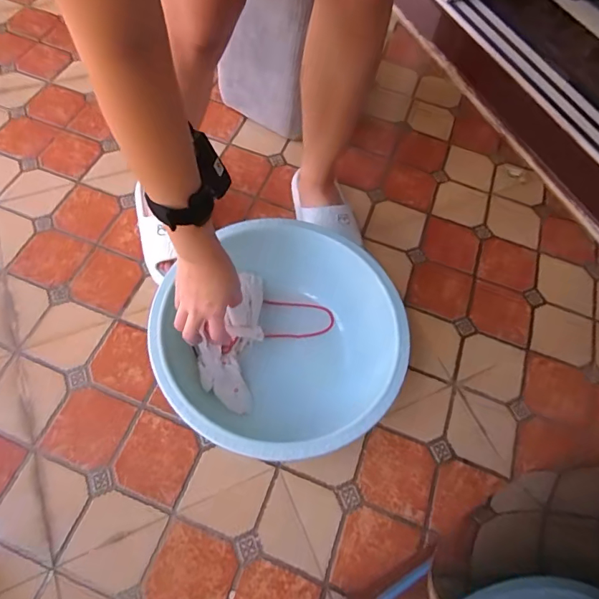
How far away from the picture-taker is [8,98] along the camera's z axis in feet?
2.87

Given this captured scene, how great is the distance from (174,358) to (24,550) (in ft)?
0.96

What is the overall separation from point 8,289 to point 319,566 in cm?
61.7

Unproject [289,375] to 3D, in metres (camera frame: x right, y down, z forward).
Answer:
(-0.017, 0.111, 0.671)

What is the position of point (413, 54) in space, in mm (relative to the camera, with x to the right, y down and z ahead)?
(270, -590, 1063)

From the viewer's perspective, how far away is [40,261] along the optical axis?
2.370 ft

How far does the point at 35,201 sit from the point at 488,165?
2.837ft

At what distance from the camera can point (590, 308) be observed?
77.6cm

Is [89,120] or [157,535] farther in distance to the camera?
[89,120]

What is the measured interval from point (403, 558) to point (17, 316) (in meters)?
0.65

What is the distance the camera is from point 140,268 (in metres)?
0.73

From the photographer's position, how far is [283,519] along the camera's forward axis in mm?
592

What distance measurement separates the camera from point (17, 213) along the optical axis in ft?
2.47

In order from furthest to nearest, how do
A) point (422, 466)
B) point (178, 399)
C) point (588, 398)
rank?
point (588, 398), point (422, 466), point (178, 399)

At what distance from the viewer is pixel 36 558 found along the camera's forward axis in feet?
1.78

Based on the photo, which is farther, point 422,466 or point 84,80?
point 84,80

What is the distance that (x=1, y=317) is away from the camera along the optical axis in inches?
26.39

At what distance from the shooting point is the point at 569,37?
3.555 feet

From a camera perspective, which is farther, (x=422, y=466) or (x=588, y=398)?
(x=588, y=398)

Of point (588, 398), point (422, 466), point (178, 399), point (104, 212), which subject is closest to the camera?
point (178, 399)

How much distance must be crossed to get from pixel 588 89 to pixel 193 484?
3.902 feet

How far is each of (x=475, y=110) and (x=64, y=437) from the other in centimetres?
99.6

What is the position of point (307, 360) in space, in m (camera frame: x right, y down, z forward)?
(0.010, 0.090, 0.677)
